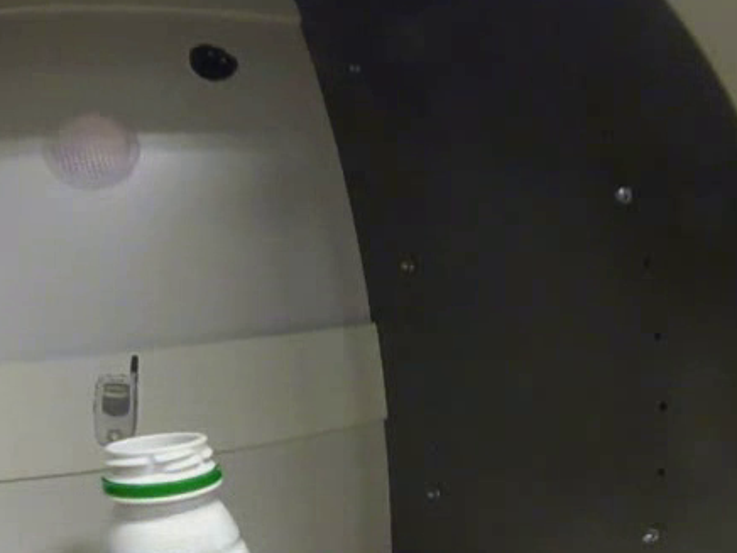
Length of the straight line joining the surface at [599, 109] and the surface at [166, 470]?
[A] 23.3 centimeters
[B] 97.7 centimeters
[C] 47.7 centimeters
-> A
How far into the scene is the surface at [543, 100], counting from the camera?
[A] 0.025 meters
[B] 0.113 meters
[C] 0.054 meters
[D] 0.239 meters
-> D
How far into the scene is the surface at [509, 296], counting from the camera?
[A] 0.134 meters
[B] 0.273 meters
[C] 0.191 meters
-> B
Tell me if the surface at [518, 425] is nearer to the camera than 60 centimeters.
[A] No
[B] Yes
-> B
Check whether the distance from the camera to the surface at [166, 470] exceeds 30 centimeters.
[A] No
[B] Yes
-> A
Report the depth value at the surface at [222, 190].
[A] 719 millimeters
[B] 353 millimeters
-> B
